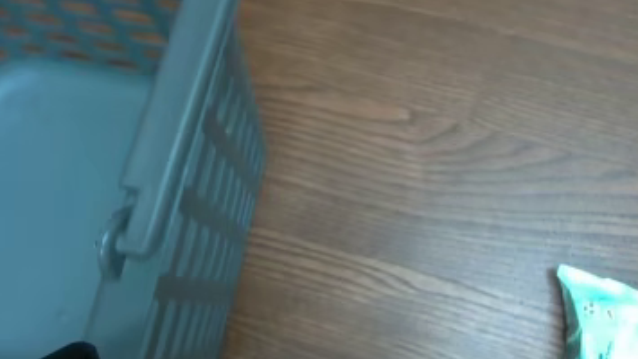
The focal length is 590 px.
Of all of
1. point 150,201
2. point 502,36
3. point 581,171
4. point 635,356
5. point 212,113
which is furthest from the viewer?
point 502,36

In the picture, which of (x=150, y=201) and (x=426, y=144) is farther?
(x=426, y=144)

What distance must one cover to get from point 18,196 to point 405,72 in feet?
1.036

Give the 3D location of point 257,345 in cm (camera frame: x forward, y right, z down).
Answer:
(44.2, -4.3, 12.2)

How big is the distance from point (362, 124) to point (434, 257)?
0.121 meters

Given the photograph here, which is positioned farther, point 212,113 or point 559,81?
point 559,81

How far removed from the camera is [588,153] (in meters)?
0.444

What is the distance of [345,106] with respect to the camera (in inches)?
18.78

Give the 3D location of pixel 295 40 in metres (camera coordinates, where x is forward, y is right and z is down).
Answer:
(0.496, -0.018, -0.117)

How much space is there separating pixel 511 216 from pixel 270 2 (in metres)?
0.270

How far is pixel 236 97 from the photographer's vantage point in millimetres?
309

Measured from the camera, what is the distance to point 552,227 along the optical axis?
434 millimetres

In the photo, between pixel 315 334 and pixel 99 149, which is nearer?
pixel 315 334

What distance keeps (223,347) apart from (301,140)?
167 millimetres

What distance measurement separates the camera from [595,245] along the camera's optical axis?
0.427m

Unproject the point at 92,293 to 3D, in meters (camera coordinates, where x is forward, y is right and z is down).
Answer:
(0.456, -0.163, 0.084)

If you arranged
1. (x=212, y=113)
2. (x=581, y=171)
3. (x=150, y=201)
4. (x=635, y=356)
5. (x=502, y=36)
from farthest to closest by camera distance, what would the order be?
(x=502, y=36) → (x=581, y=171) → (x=635, y=356) → (x=212, y=113) → (x=150, y=201)

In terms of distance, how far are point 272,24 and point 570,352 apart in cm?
35.2

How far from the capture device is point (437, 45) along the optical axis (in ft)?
1.576

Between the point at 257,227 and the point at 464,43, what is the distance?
22.6cm

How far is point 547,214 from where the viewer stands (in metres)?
0.437

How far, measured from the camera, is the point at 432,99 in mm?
470

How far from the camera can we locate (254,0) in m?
0.510
